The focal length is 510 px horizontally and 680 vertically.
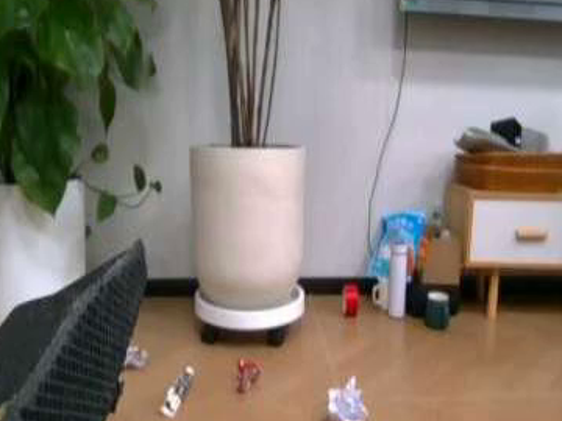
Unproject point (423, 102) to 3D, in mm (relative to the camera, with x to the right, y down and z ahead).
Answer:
(618, -349, 2152)

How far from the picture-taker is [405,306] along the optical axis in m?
1.966

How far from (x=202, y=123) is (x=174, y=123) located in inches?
4.51

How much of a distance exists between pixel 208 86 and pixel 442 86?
0.993m

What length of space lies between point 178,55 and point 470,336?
1410 mm

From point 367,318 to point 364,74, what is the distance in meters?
0.771

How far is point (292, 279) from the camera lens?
1734 mm

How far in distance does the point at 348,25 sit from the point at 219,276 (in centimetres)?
98.3

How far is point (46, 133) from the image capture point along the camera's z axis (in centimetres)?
153.3

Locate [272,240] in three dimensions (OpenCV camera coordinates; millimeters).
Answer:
(-25, 76, 1654)

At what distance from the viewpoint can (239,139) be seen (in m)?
1.814

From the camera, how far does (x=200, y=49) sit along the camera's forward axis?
209.9cm

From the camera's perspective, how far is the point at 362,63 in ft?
6.972

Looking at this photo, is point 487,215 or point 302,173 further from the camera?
point 487,215

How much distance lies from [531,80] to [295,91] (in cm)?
103.4

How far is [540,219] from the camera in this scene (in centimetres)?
187.6

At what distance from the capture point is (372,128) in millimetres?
2152

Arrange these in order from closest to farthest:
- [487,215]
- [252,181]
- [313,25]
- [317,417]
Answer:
[317,417] → [252,181] → [487,215] → [313,25]

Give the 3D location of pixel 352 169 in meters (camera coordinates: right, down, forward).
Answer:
(0.310, -0.132, 2.166)

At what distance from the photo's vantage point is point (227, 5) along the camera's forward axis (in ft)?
5.610

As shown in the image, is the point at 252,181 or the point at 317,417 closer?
the point at 317,417

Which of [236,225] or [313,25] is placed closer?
[236,225]

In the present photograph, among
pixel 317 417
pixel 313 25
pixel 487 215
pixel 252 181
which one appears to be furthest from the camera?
pixel 313 25
